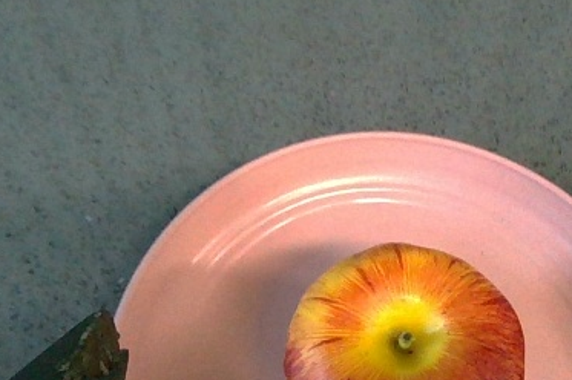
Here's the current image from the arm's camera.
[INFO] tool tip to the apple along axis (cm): 4.1
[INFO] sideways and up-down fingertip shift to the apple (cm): right: 1.7, then down: 5.3
